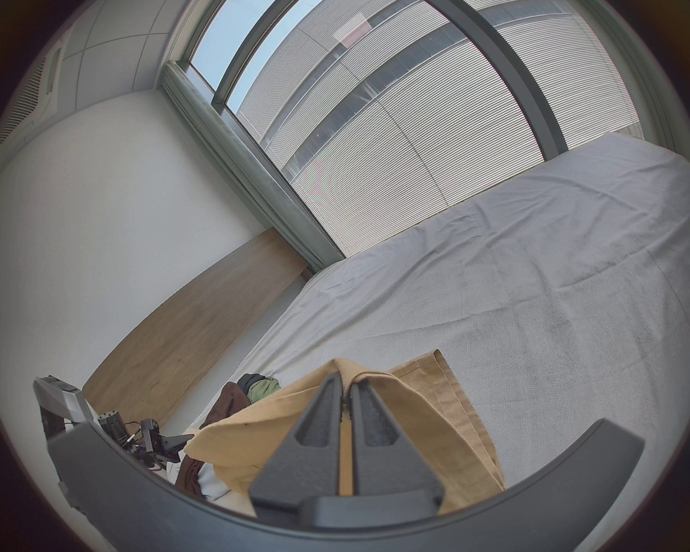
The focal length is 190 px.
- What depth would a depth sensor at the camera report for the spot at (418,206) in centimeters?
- 91.4 cm
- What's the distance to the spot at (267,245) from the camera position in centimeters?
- 120.4 cm
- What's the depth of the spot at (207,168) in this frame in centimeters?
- 109.7 cm
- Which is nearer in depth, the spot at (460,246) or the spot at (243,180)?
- the spot at (460,246)
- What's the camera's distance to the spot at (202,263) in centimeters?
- 92.0 cm
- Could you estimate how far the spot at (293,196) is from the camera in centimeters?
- 117.1 cm
